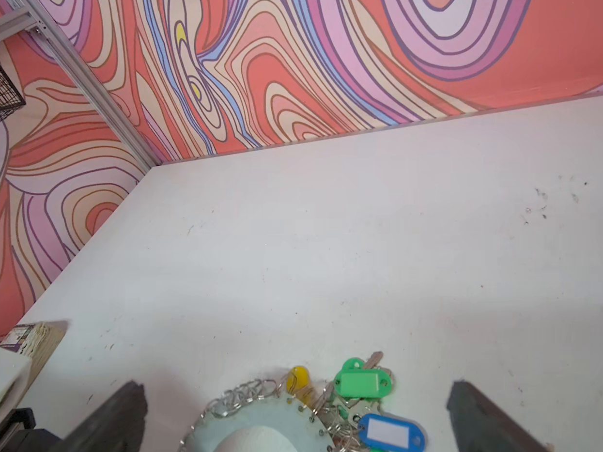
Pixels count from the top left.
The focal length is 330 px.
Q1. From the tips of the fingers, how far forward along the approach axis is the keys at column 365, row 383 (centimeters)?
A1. around 13.3 centimeters

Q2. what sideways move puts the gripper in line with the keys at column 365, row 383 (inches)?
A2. 2.4 inches to the right

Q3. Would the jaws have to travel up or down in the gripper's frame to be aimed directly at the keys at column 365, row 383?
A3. down

